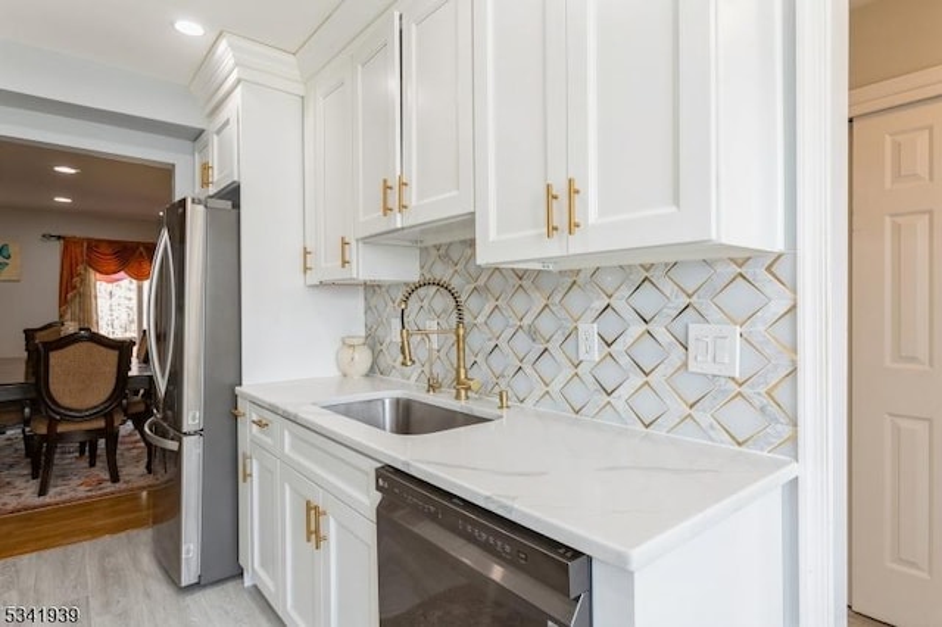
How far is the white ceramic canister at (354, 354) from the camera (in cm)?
256.4
